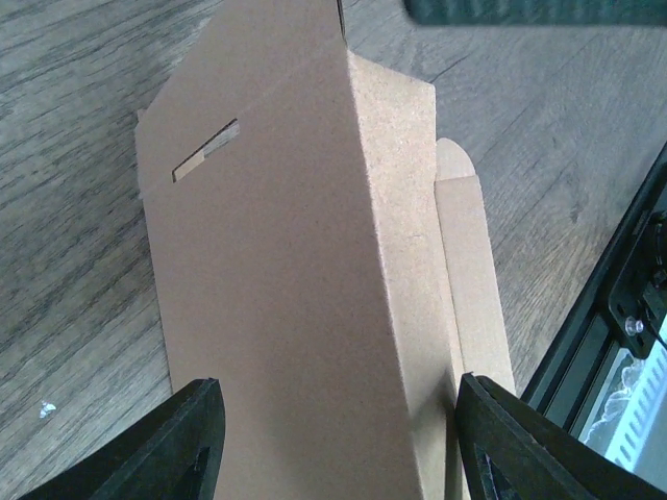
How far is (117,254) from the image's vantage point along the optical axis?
0.555 feet

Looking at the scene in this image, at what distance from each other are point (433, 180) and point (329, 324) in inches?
1.55

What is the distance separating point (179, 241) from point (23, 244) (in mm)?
64

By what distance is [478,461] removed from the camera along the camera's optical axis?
8.1cm

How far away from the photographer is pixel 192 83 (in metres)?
0.127

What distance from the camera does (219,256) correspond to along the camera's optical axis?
0.123m

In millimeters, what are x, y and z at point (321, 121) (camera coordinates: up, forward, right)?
(27, 83, -3)

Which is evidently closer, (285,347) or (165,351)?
(285,347)

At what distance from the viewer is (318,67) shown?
0.271 ft

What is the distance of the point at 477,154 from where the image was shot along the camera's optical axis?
0.902 feet

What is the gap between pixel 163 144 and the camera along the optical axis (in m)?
0.151

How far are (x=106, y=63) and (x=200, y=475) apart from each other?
0.173 metres

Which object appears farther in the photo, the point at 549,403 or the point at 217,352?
the point at 549,403

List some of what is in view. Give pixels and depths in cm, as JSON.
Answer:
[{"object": "slit", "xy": [205, 151], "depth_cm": 12.6}]

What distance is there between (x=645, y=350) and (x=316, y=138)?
36.8cm

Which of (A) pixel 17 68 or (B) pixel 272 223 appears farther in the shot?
(A) pixel 17 68

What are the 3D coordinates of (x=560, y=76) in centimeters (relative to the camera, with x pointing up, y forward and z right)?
(14.4, 32.8, 18.1)

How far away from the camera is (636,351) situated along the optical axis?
32.3 centimetres
